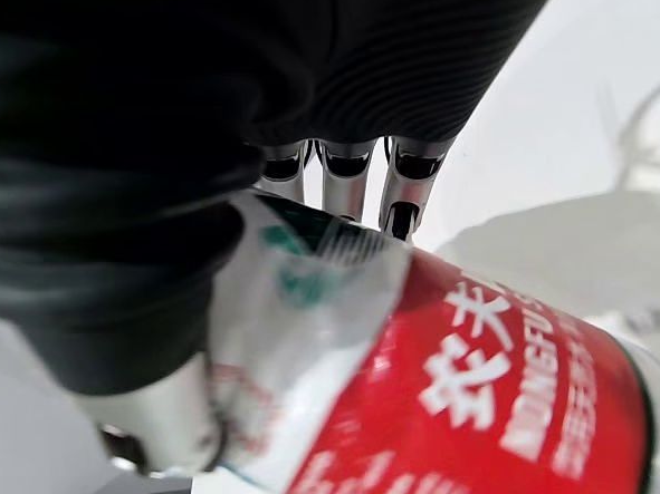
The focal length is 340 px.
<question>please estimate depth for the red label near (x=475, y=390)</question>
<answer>7.3cm</answer>
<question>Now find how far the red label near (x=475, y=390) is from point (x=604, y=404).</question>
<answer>3.0cm</answer>
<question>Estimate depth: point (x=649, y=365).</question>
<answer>8.9cm</answer>
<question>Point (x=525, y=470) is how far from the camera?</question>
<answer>7.0cm</answer>
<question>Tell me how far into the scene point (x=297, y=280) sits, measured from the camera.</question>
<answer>7.6cm</answer>
